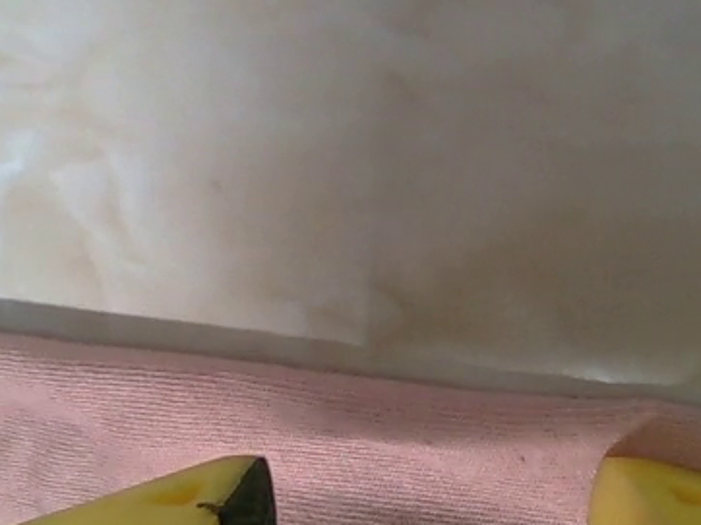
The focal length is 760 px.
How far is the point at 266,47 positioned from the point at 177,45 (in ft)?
0.043

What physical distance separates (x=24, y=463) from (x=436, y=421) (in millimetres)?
79

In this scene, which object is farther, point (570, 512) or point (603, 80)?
point (570, 512)

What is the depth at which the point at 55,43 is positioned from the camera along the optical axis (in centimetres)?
10.5

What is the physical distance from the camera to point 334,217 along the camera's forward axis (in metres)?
0.095

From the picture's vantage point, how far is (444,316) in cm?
9.3

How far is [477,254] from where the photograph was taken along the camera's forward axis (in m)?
0.087

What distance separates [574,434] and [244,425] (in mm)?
47

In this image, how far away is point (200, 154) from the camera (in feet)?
0.330

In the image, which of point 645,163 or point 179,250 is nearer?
point 645,163

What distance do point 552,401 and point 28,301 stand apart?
0.279 ft

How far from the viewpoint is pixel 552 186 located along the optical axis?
0.263ft

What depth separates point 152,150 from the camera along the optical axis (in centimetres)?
10.4

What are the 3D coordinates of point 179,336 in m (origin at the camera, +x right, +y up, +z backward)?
(-0.025, -0.011, -0.115)

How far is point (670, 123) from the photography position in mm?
72

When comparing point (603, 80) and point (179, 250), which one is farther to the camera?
point (179, 250)

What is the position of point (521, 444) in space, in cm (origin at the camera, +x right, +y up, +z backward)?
(2.1, -2.2, -9.2)

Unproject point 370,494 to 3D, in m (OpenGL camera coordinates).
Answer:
(0.003, -0.031, -0.106)

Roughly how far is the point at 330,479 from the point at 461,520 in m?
0.019

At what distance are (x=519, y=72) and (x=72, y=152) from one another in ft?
0.217

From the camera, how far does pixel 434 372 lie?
97 mm
